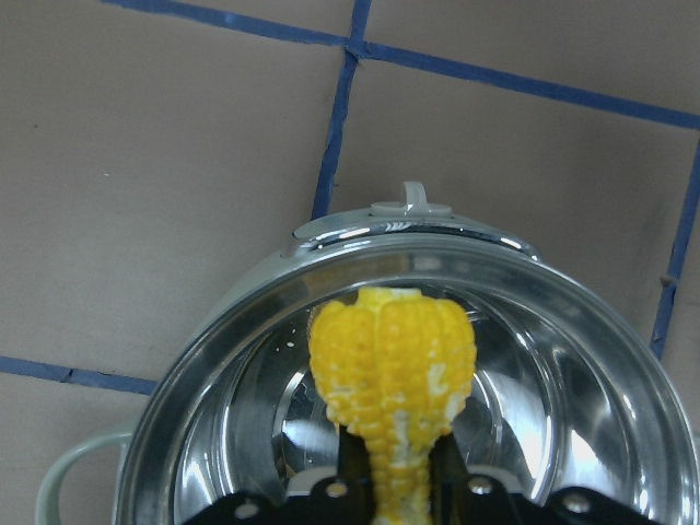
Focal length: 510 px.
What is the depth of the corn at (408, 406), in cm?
15.0
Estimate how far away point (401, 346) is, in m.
0.15
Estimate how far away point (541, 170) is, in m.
0.32
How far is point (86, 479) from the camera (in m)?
0.33
